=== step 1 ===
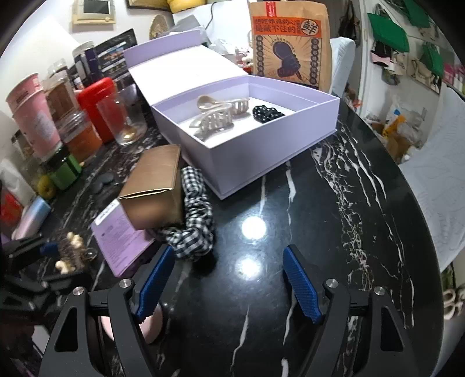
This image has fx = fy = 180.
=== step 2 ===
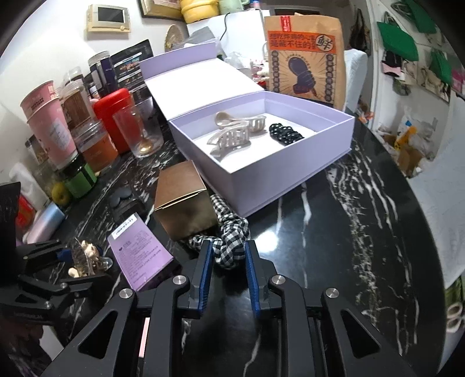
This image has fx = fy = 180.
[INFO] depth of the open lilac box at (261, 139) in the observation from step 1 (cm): 15.4
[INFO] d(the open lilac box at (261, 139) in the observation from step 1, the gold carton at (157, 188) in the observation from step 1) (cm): 9.9
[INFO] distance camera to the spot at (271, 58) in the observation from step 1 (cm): 26.0
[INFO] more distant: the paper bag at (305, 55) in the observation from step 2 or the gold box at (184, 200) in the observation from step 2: paper bag
